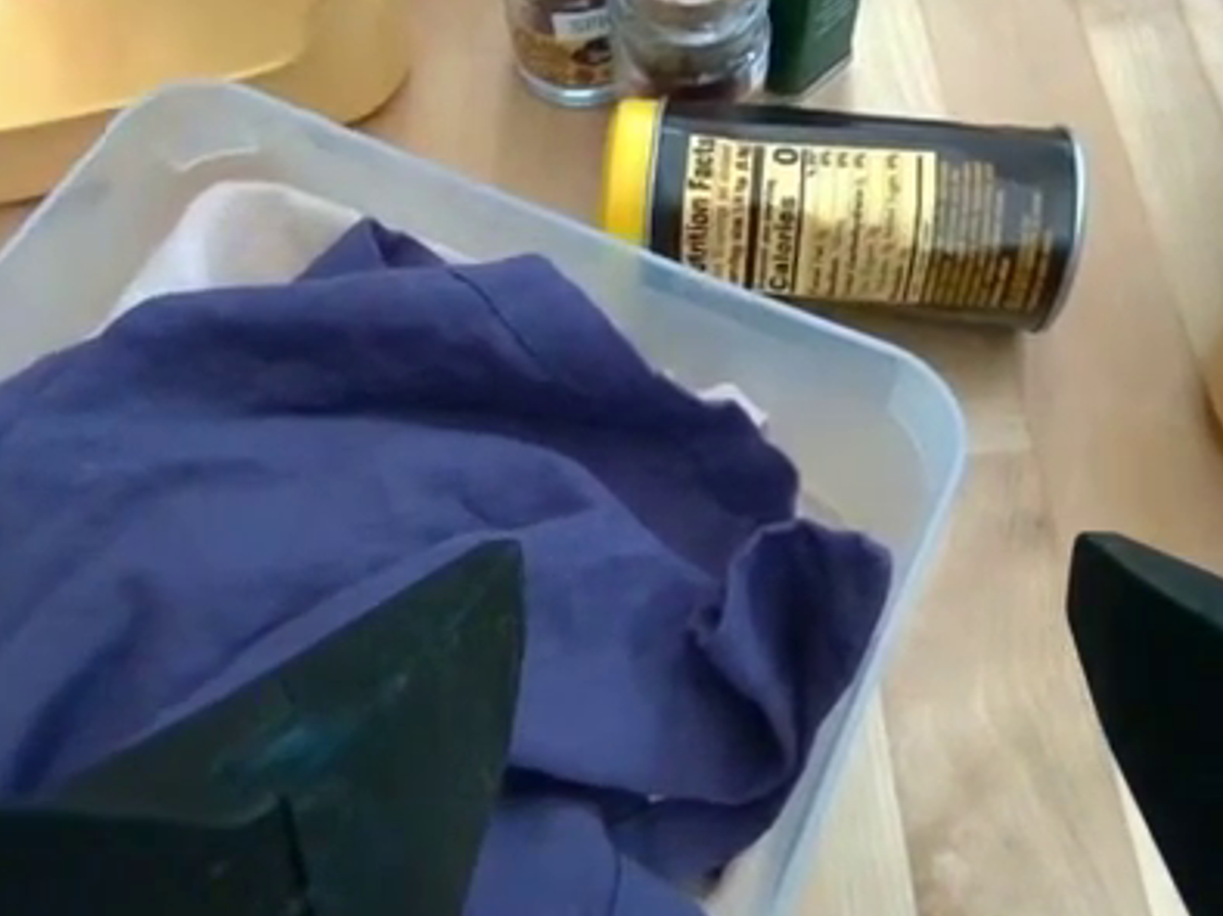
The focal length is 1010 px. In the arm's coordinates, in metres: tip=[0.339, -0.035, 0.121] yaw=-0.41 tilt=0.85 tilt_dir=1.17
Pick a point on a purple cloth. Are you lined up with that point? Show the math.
Purple cloth: pixel (268, 482)
Where the gripper would land if it went straight down: (761, 739)
Offset right in the image ≈ -0.084 m
Offset up in the image ≈ 0.037 m
Image right, in the arm's axes = (cos(yaw), sin(yaw)) = (cos(-0.41), sin(-0.41)) = (0.917, -0.399)
Image up, in the arm's axes = (-sin(yaw), cos(yaw)) = (0.399, 0.917)
Move = offset right * image right + offset up * image up = -0.084 * (0.917, -0.399) + 0.037 * (0.399, 0.917) = (-0.062, 0.067) m
Goal = tip + move = (0.339, -0.035) + (-0.062, 0.067) = (0.277, 0.032) m
Length of the move = sqrt((-0.062)^2 + 0.067^2) = 0.091 m
Lined up (within 0.02 m)? 0.091 >= 0.02, so no
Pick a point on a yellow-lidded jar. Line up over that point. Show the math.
Yellow-lidded jar: pixel (861, 197)
Where the gripper would land if it went straight down: (761, 739)
Offset right in the image ≈ 0.026 m
Offset up in the image ≈ 0.116 m
Image right, in the arm's axes = (cos(yaw), sin(yaw)) = (cos(-0.41), sin(-0.41)) = (0.917, -0.399)
Image up, in the arm's axes = (-sin(yaw), cos(yaw)) = (0.399, 0.917)
Move = offset right * image right + offset up * image up = 0.026 * (0.917, -0.399) + 0.116 * (0.399, 0.917) = (0.070, 0.096) m
Goal = tip + move = (0.339, -0.035) + (0.070, 0.096) = (0.409, 0.061) m
Length of the move = sqrt(0.070^2 + 0.096^2) = 0.119 m
Lined up before moving (within 0.02 m)? 0.119 >= 0.02, so no
